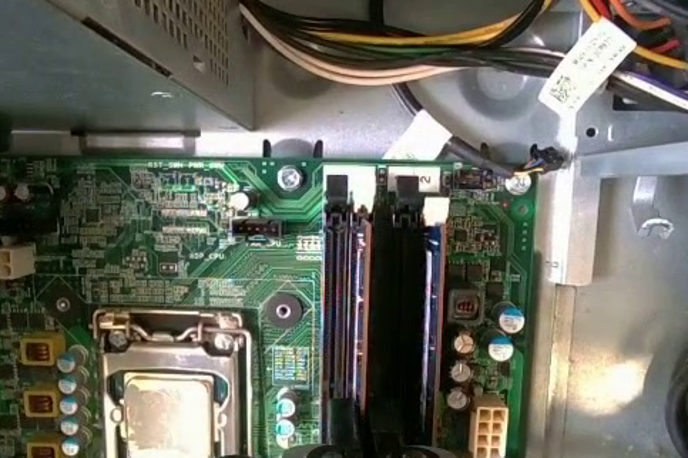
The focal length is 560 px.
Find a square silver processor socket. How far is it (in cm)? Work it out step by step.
Location: (167, 425)
Opposite edges: (124, 419), (214, 419)
Size in pixels = 214 - 124 = 90 px
Actual size ≈ 3.0 cm
Depth = focal length · actual size / size in pixels = 560 · 3.0 / 90 = 18.7 cm
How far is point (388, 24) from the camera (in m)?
0.181
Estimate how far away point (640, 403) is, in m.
0.203
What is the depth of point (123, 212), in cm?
18.5
